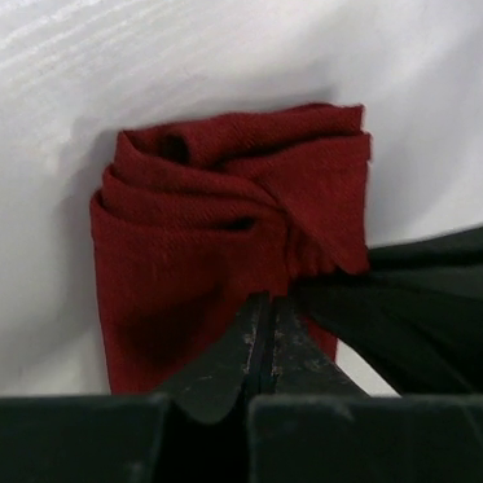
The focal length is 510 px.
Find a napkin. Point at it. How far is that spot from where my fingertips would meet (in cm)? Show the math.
Where the fingertips would meet: at (271, 302), depth ~ 14.9 cm
Napkin: at (210, 227), depth ~ 13.9 cm
Ahead = object depth - fingertip depth = 13.9 - 14.9 = -1.0 cm
Right of the fingertips ~ -1.6 cm
Down from the fingertips ~ -2.2 cm
Total distance = sqrt(ahead**2 + right**2 + down**2) = sqrt((-1.0)**2 + (-1.6)**2 + (-2.2)**2) = 2.9 cm
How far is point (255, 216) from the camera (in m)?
0.145
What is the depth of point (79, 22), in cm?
11.6
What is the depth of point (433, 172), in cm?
23.1
